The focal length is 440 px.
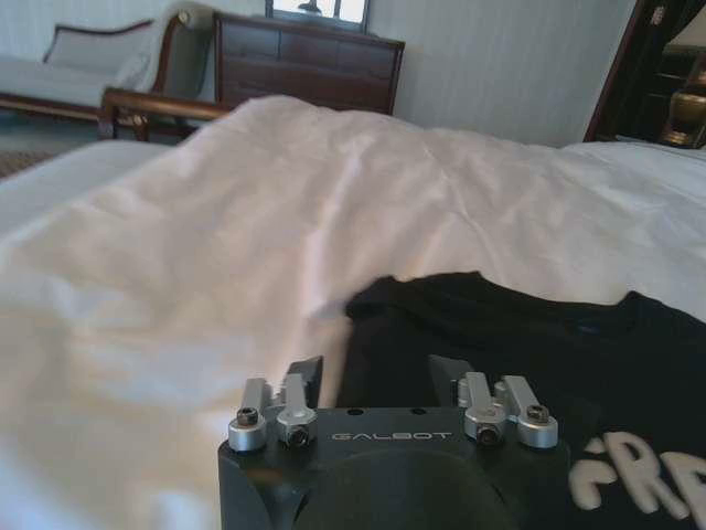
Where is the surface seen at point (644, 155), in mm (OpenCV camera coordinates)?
(823, -330, 1231)

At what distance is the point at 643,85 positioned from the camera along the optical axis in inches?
119.37

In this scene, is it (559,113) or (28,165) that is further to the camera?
(559,113)

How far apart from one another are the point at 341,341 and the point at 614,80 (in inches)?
141.76

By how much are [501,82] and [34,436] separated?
354.4 centimetres

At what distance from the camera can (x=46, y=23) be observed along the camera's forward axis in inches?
116.56

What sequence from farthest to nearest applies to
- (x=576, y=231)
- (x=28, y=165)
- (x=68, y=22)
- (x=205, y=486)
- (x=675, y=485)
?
(x=68, y=22), (x=28, y=165), (x=576, y=231), (x=675, y=485), (x=205, y=486)

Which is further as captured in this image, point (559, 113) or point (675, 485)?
point (559, 113)

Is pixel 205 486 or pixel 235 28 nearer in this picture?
pixel 205 486

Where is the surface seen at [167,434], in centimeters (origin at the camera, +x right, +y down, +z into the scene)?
(-10.6, 9.2, 24.4)

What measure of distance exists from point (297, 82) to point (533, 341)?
8.966 ft

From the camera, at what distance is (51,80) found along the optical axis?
2468 millimetres

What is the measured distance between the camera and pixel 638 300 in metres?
0.442

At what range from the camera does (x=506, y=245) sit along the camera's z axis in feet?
1.759

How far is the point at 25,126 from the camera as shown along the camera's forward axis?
2.889 meters

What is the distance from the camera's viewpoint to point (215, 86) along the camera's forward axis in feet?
8.981

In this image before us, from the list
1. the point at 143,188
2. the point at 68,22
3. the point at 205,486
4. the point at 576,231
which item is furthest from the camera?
the point at 68,22

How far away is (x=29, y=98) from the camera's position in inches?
97.07

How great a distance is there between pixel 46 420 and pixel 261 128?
0.853 m

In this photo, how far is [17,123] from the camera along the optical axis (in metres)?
2.912

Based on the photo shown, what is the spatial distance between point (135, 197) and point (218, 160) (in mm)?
200

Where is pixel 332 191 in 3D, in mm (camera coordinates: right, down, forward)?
(-33, -116, 636)

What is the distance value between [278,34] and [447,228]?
2527mm
